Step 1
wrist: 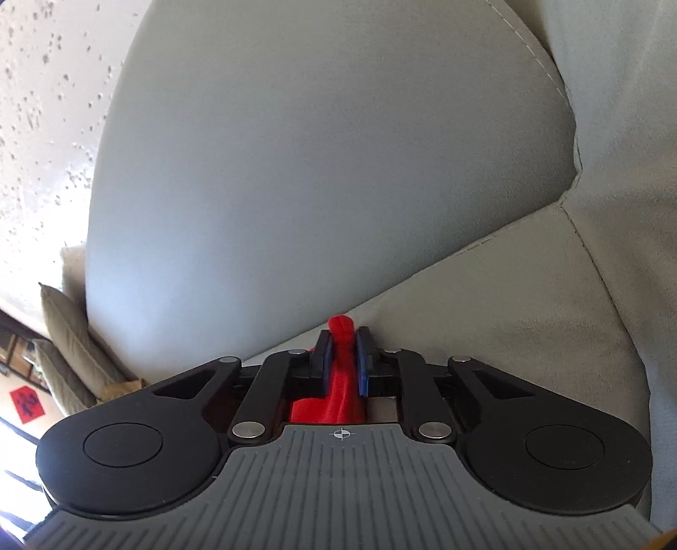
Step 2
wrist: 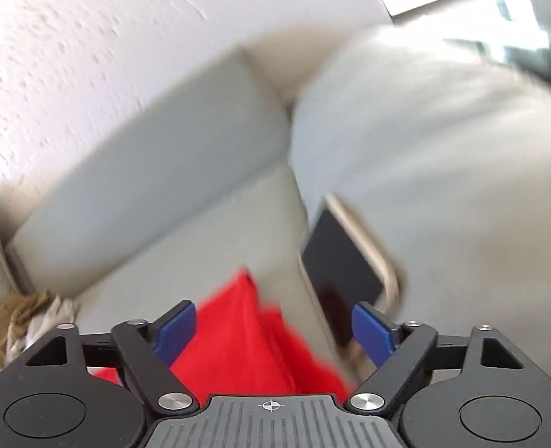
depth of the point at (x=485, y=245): 6.4 inches
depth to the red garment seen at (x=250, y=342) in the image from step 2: 9.7 inches
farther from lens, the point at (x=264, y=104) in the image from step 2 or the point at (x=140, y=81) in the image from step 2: the point at (x=140, y=81) in the image from step 2
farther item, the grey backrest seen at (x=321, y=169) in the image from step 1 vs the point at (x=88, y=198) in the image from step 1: the point at (x=88, y=198) in the image from step 1
